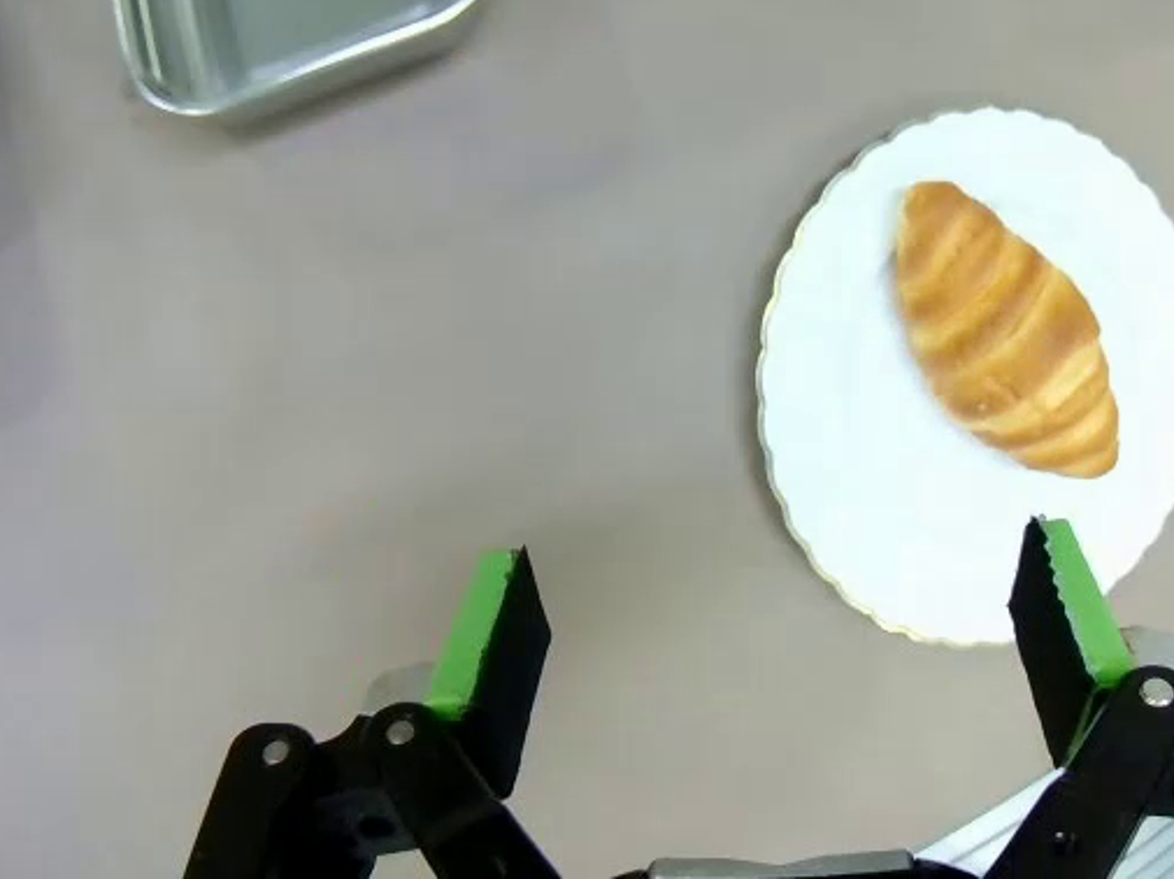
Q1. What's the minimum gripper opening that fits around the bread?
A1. 7.1 centimetres

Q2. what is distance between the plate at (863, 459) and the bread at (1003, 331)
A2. 7.2 centimetres

